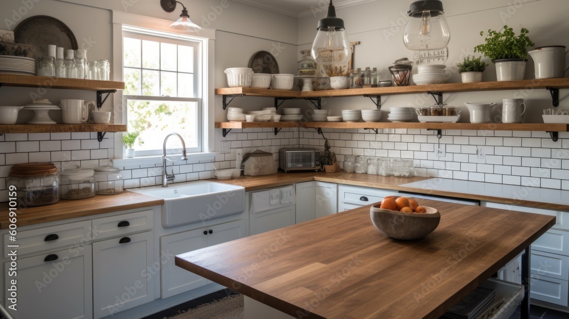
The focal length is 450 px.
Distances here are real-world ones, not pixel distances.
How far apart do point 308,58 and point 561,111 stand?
9.24 ft

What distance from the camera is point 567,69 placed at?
3.67 metres

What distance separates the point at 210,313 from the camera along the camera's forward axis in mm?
3625

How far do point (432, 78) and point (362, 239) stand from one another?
2.48m

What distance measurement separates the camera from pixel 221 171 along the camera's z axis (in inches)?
182

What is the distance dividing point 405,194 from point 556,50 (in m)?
1.67

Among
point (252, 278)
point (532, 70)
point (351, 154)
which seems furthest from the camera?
point (351, 154)

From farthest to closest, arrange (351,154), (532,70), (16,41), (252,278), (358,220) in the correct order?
(351,154) → (532,70) → (16,41) → (358,220) → (252,278)

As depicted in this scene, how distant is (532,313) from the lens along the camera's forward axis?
3.51m

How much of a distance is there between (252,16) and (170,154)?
1891mm

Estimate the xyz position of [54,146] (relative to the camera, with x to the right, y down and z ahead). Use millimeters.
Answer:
(-1807, -98, 3508)

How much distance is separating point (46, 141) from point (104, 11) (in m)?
1.19

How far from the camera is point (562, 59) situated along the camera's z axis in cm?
357

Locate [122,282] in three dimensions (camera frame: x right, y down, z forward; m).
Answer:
(-1.21, 0.92, 3.31)

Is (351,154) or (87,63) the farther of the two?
(351,154)

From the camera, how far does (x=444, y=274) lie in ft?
5.91

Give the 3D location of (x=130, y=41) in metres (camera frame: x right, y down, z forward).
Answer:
(-1.39, -1.07, 4.02)

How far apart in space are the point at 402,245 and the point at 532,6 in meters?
2.89

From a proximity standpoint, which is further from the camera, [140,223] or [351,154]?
[351,154]

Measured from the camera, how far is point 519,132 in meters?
3.99

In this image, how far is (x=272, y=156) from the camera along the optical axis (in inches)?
200

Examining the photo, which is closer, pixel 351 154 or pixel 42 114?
pixel 42 114

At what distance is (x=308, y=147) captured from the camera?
5641 millimetres
